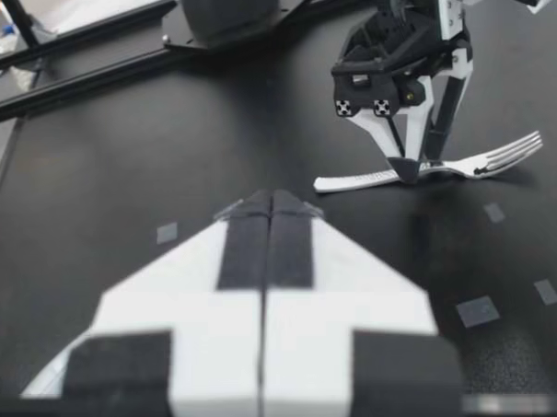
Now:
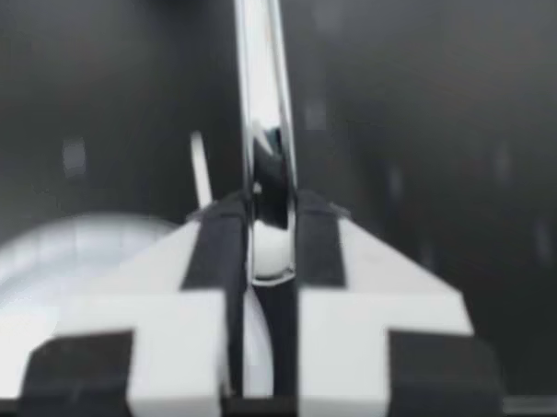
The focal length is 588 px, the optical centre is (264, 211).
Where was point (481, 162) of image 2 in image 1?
out of view
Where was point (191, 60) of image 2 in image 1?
[276, 147]
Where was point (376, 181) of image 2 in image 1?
[472, 219]
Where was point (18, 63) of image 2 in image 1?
[122, 174]
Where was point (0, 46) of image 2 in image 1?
[108, 164]
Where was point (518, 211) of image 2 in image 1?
out of view
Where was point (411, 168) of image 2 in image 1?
[511, 203]
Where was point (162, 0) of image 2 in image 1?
[249, 109]
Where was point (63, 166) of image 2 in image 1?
[156, 246]
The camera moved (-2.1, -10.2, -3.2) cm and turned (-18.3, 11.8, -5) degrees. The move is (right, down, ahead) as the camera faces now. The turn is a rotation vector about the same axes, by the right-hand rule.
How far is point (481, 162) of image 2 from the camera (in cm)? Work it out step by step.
Match in image 1: out of view, so can't triangulate
Depth by eye ≈ 47.8 cm
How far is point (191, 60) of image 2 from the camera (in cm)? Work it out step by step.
Match in image 1: (276, 147)
Lens distortion: small
Without the rotation = (276, 147) rotated by (18.3, -11.8, 5) degrees = (163, -65)
Shift in y = -65 - 60 = -125 px
Pixels from centre = -65 - 211 = -276 px
Depth = (focal length * move down - pixels from centre * move ahead) / shift = (588 * (-10.2) - (-276) * (-3.2)) / (-125) = (-5997.6 - 883.2) / (-125) = -6880.8 / (-125) = 55.0 cm
